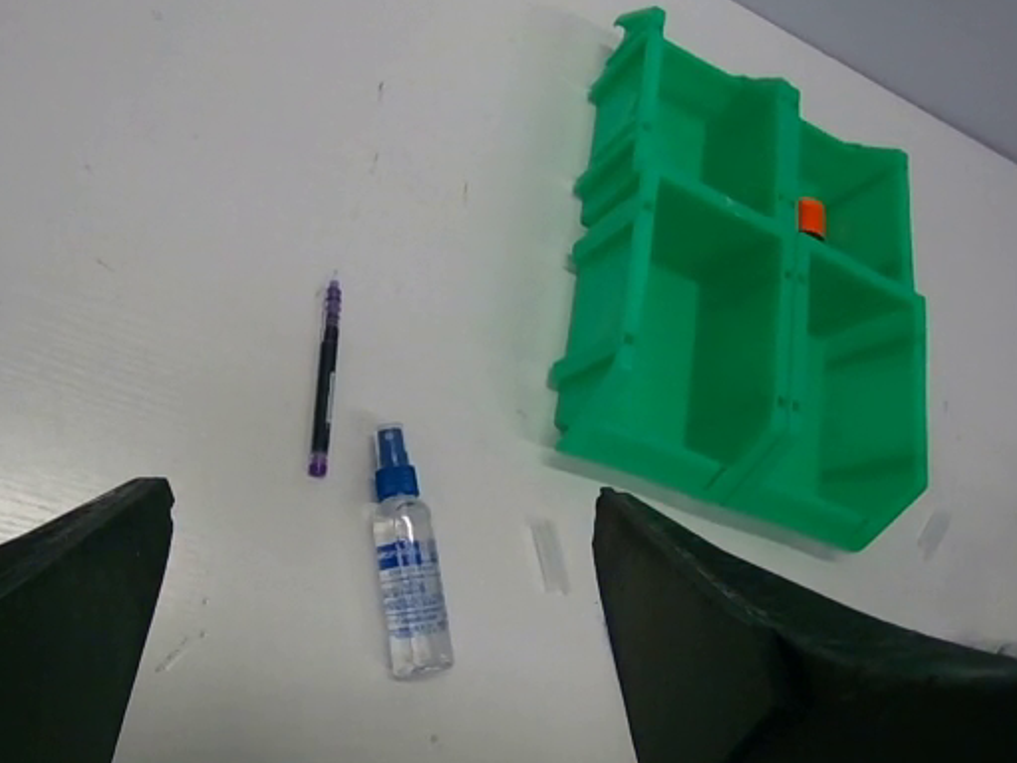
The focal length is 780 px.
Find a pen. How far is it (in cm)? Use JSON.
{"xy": [324, 380], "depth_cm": 43.1}
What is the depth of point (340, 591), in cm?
40.9
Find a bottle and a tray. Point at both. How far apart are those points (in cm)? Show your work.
Bottle: pixel (410, 575), depth ~ 40.4 cm
Tray: pixel (708, 358), depth ~ 53.1 cm
Offset across the image ~ 23.7 cm
Depth offset = 53.1 - 40.4 = 12.7 cm
Straight-line distance = sqrt(offset across the image**2 + depth offset**2) = sqrt(23.7**2 + 12.7**2) = 26.9 cm
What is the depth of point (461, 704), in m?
0.418
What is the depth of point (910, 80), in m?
0.733
